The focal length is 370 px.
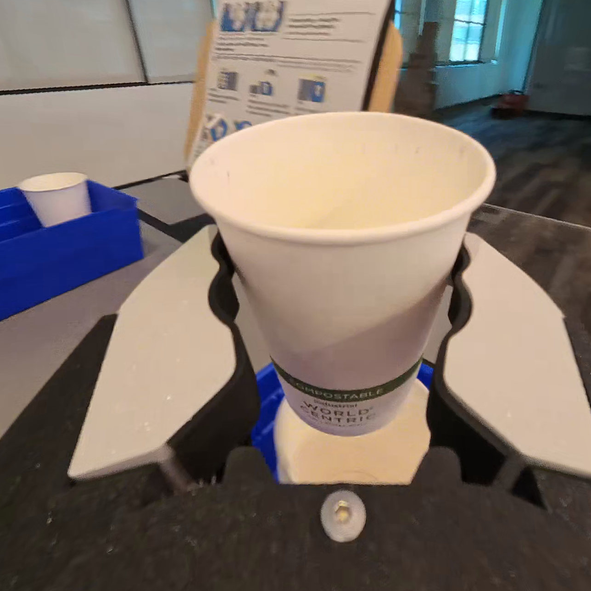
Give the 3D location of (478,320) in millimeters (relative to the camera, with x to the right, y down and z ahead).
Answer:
(43, 6, 82)

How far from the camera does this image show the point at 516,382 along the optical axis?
6.8cm

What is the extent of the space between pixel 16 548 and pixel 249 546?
31 millimetres

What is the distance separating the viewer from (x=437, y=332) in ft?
1.465

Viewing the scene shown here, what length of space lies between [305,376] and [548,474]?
8.3 cm

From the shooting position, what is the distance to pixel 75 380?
0.078 metres

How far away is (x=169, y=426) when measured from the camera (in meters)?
0.069

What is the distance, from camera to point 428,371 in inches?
10.77

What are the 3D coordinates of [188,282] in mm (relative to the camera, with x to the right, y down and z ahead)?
(-26, -4, 100)

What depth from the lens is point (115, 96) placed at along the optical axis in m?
2.805

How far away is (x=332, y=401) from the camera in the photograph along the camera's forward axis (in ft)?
0.446

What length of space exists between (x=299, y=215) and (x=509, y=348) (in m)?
0.097

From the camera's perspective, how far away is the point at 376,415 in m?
0.143

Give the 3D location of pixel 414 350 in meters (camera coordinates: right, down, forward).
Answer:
(0.041, 0.018, 0.122)

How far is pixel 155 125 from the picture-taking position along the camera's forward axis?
306.5 cm
